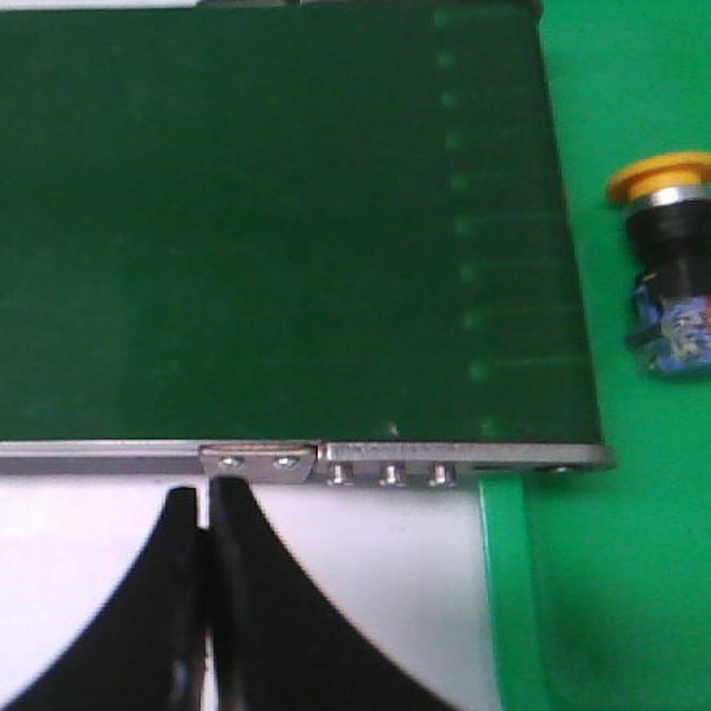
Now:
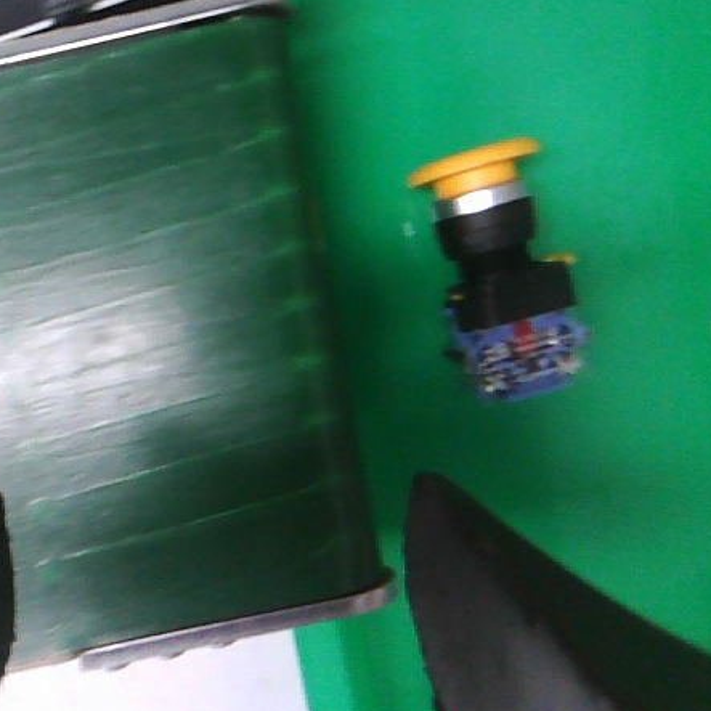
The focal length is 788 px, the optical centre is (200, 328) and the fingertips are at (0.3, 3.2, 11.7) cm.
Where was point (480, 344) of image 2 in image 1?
[675, 311]
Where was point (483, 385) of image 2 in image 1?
[677, 348]
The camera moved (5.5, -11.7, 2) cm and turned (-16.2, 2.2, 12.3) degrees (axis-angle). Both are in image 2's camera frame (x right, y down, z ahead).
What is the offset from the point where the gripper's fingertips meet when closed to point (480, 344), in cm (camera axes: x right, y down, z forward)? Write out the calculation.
Match in image 1: (675, 311)
Lens distortion: small
Without the rotation = (675, 311) rotated by (16.2, -2.2, -12.3) degrees = (625, -20)
Disparity in y = -20 - 344 = -364 px
Pixels from centre = -20 - 328 = -348 px
Depth = (focal length * move down - pixels from centre * move ahead) / disparity = (788 * (-11.7) - (-348) * 2) / (-364) = (-9219.6 - (-696)) / (-364) = -8523.6 / (-364) = 23.4 cm
Right of the camera = (x - centre x) * depth / focal length = (480 - 200) * 23.4 / 788 = 8.3 cm
Down from the camera = (y - centre y) * depth / focal length = (344 - 328) * 23.4 / 788 = 0.5 cm
Offset = (right, down, depth) - fingertips = (8.3, 0.5, 23.4) - (0.3, 3.2, 11.7) = (8.0, -2.7, 11.7) cm
Between the fingers? no
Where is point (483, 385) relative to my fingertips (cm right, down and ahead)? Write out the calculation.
Match in image 1: (677, 348)
Lens distortion: small
Without the rotation = (677, 348) rotated by (16.2, -2.2, -12.3) degrees = (629, 20)
Disparity in y = 20 - 385 = -365 px
Pixels from centre = 20 - 328 = -308 px
Depth = (focal length * move down - pixels from centre * move ahead) / disparity = (788 * (-11.7) - (-308) * 2) / (-365) = (-9219.6 - (-616)) / (-365) = -8603.6 / (-365) = 23.6 cm
Right of the camera = (x - centre x) * depth / focal length = (483 - 200) * 23.6 / 788 = 8.5 cm
Down from the camera = (y - centre y) * depth / focal length = (385 - 328) * 23.6 / 788 = 1.7 cm
Offset = (right, down, depth) - fingertips = (8.5, 1.7, 23.6) - (0.3, 3.2, 11.7) = (8.2, -1.5, 11.9) cm
Between the fingers? no
